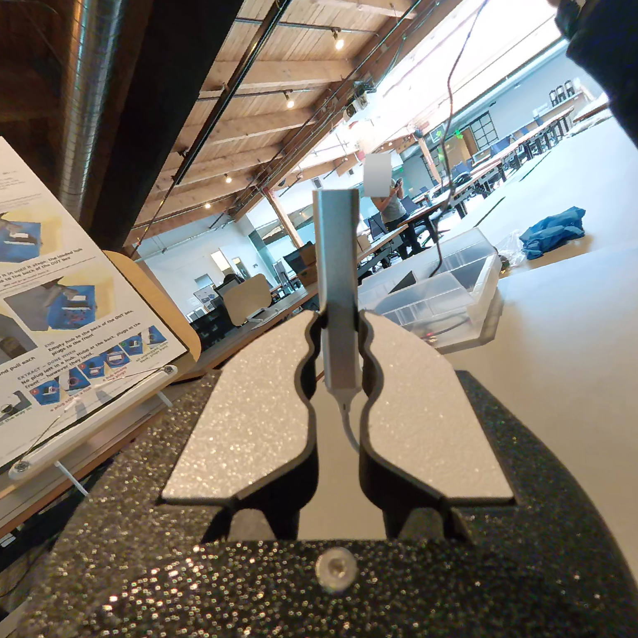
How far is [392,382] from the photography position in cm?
8.7

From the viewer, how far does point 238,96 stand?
5242 mm

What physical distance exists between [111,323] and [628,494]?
0.603 m

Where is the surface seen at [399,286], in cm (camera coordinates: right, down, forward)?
(14.4, -5.2, 58.4)

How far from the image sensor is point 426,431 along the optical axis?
0.072 meters

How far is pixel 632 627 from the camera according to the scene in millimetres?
40

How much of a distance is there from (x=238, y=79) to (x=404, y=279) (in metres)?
4.403

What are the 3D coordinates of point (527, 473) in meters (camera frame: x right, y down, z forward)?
(0.042, 0.031, 0.062)

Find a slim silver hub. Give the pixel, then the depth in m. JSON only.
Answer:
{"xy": [337, 273], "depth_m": 0.129}

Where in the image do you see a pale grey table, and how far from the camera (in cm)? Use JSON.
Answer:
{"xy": [588, 376], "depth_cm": 26.1}

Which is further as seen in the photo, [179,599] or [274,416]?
[274,416]

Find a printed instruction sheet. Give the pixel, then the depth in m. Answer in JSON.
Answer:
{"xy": [29, 312], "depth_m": 0.483}

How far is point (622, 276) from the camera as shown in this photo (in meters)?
0.372

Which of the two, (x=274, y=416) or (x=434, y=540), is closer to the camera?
(x=434, y=540)

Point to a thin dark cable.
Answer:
(451, 91)

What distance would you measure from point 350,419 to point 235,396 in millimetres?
353

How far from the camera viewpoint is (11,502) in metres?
1.495

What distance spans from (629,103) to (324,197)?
372mm

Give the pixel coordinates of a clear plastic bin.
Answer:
(438, 290)

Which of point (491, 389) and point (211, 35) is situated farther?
point (211, 35)

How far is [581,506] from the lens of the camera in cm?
5.5

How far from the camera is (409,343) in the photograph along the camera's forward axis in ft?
0.337
